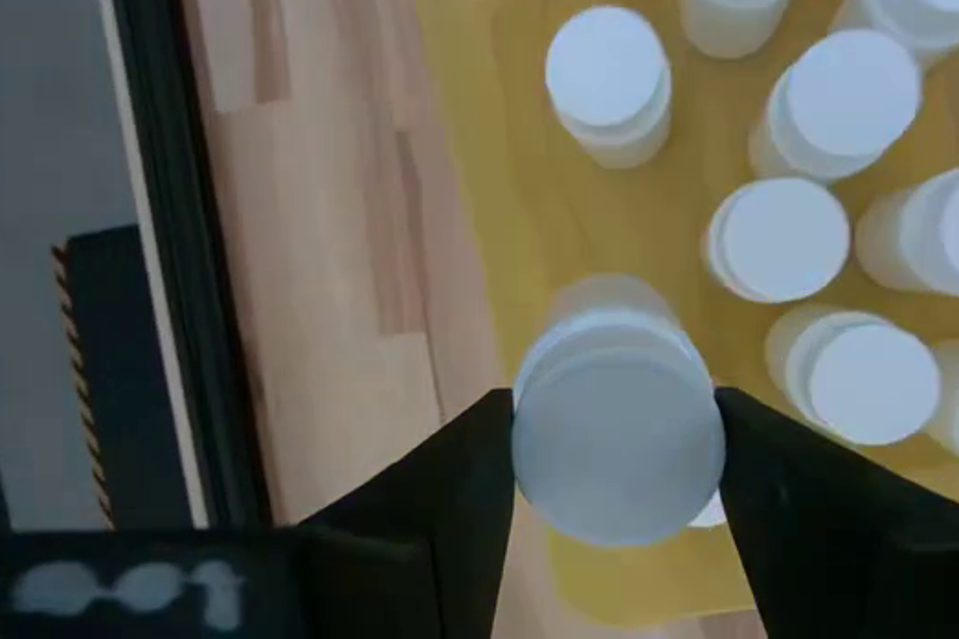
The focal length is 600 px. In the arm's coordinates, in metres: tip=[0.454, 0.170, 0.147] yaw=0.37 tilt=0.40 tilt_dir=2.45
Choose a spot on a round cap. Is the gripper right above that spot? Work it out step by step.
Round cap: at (605, 57)
Where the gripper would land: (621, 418)
Gap right in the image ≈ -0.012 m
Gap up in the image ≈ 0.096 m
Image right, in the arm's axes = (cos(yaw), sin(yaw)) = (cos(0.37), sin(0.37)) = (0.932, 0.362)
Image up, in the arm's axes = (-sin(yaw), cos(yaw)) = (-0.362, 0.932)
Move = gap right × image right + gap up × image up = -0.012 × (0.932, 0.362) + 0.096 × (-0.362, 0.932) = (-0.046, 0.085) m
Target = tip + move = (0.454, 0.170) + (-0.046, 0.085) = (0.408, 0.255) m
Length of the move = √((-0.046)² + 0.085²) = 0.097 m
Lined up (within 0.02 m)? 0.097 ≥ 0.02, so no
